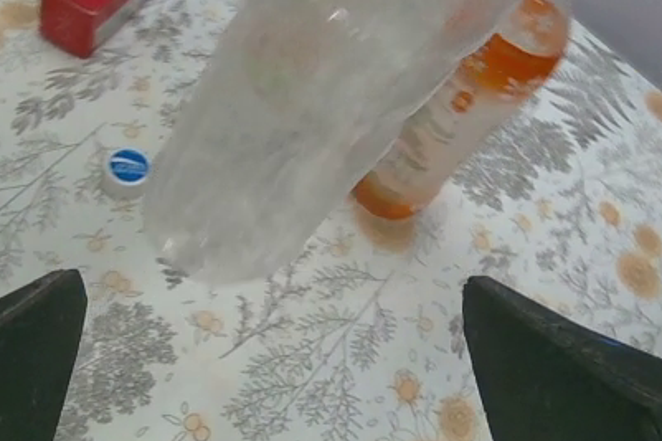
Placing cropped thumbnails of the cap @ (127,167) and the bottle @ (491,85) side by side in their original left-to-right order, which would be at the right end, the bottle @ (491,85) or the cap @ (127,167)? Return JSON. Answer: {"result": "the bottle"}
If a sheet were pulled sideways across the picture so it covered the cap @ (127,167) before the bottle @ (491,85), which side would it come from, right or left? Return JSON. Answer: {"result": "left"}
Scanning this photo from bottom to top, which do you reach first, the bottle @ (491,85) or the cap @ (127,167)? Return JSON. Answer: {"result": "the cap"}
